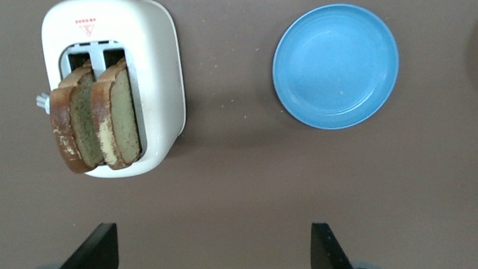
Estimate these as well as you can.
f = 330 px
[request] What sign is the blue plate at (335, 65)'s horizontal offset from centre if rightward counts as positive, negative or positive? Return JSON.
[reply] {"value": "positive"}
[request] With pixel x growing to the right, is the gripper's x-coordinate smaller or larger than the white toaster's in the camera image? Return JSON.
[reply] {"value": "larger"}
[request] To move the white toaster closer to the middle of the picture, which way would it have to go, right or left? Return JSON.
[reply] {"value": "right"}
